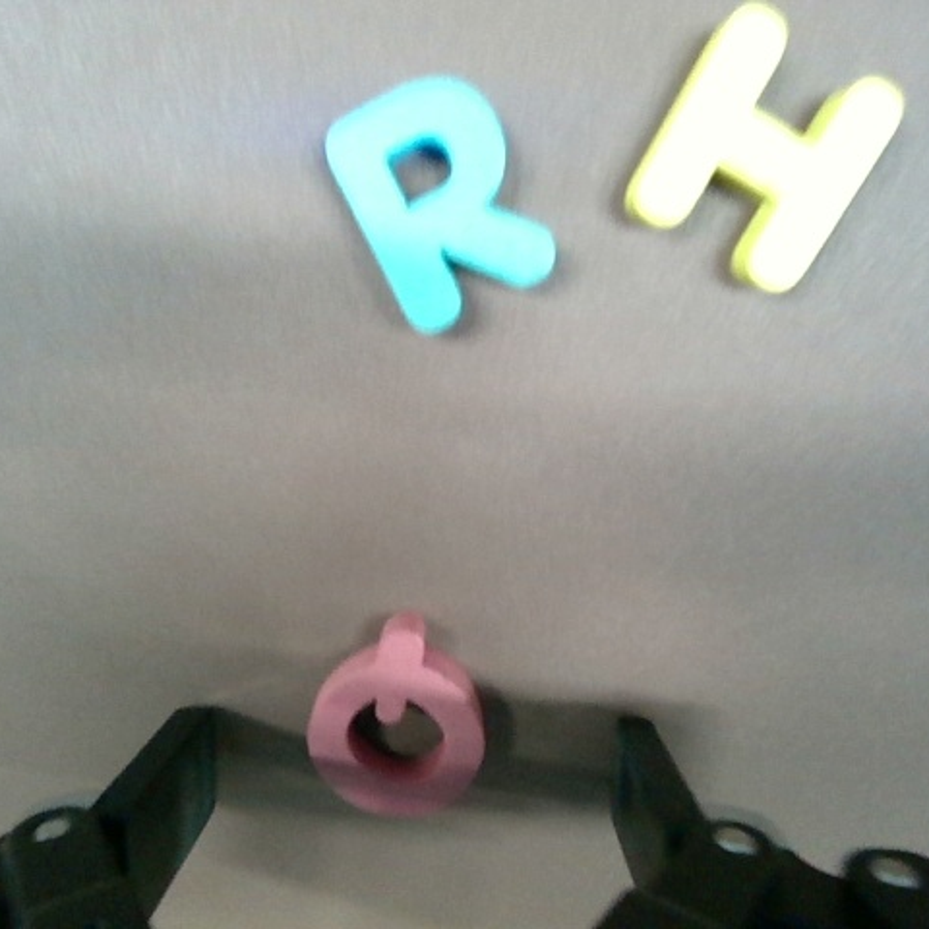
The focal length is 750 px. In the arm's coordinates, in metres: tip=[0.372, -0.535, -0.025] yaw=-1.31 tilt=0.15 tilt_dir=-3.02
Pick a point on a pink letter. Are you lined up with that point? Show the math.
Pink letter: pixel (399, 732)
Spot straight below the gripper: (413, 756)
Offset right in the picture ≈ -0.001 m
Offset up in the picture ≈ 0.017 m
Picture right, in the arm's axes = (cos(yaw), sin(yaw)) = (cos(-1.31), sin(-1.31)) = (0.258, -0.966)
Picture up, in the arm's axes = (-sin(yaw), cos(yaw)) = (0.966, 0.258)
Move = offset right × picture right + offset up × picture up = -0.001 × (0.258, -0.966) + 0.017 × (0.966, 0.258) = (0.016, 0.005) m
Goal = tip + move = (0.372, -0.535) + (0.016, 0.005) = (0.388, -0.530) m
Distance to move = √(0.016² + 0.005²) = 0.017 m
Lined up (within 0.02 m)? 0.017 < 0.02, so yes
